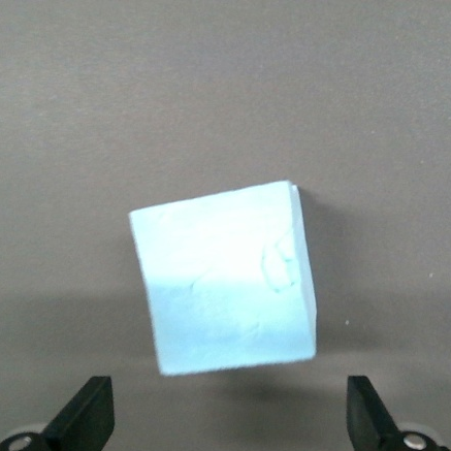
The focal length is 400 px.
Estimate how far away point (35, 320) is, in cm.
21.3
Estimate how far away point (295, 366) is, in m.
0.197
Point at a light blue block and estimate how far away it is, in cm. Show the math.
Location: (223, 257)
Endpoints: (212, 195), (244, 365)
Apparent size = sqrt((244 - 212)^2 + (365 - 195)^2) = 173 px
Physical size ≈ 6.0 cm
Depth = focal length * physical size / apparent size = 400 * 6.0 / 173 = 13.9 cm
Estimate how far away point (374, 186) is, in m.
0.182
